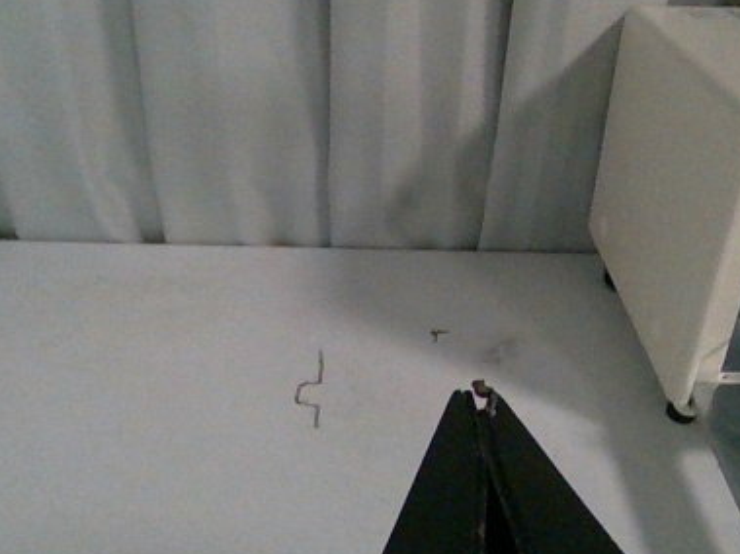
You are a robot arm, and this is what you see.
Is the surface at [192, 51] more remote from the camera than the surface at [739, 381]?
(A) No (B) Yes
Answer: (B) Yes
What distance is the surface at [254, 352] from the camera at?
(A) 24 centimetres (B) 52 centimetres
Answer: (B) 52 centimetres
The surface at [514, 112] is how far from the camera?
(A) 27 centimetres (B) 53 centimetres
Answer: (B) 53 centimetres
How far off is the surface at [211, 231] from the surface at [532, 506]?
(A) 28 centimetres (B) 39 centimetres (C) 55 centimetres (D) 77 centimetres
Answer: (C) 55 centimetres
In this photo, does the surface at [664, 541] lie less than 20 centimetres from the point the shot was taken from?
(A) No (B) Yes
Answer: (A) No
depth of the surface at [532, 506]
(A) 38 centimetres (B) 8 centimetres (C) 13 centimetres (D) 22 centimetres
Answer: (B) 8 centimetres
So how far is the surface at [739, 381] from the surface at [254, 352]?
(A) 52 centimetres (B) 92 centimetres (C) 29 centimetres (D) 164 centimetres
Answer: (C) 29 centimetres
